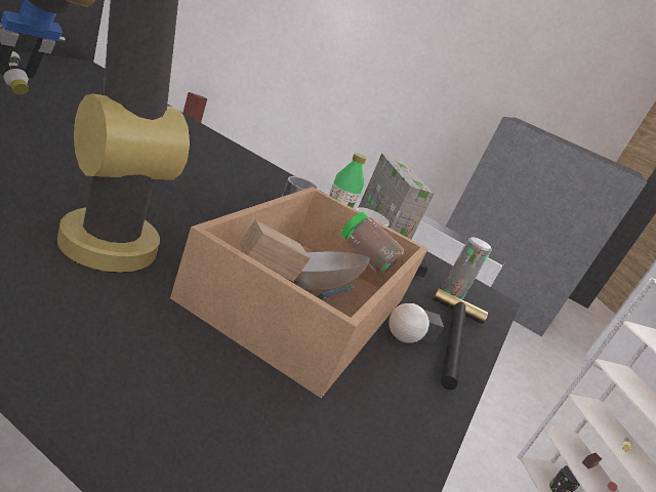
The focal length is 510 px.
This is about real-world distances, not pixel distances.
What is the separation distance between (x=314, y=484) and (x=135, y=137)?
475 mm

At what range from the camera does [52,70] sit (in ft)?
4.753

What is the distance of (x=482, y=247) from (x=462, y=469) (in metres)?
1.139

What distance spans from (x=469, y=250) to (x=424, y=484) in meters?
0.554

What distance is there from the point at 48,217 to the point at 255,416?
1.554 feet

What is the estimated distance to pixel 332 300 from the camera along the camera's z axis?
2.921 feet

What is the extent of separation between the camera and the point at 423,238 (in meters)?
2.725

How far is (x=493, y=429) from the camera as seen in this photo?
2.100m

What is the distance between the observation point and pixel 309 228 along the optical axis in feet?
3.378

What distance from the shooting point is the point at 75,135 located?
70.1 cm

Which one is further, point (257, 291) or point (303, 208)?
point (303, 208)

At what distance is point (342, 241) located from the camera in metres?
1.006

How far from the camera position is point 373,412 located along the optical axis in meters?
0.678

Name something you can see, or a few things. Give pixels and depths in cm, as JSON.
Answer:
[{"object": "box", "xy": [397, 195], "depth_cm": 111.6}, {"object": "bottle", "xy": [15, 75], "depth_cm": 103.4}, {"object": "ball", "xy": [408, 323], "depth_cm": 82.6}, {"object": "bowl", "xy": [330, 263], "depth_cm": 91.5}]

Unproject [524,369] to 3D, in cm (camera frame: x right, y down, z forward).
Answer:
(102.7, 64.6, 265.1)

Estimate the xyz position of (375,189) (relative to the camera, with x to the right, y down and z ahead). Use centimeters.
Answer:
(11.6, -13.8, 123.1)

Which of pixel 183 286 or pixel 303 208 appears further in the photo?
pixel 303 208

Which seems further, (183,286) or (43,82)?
(43,82)
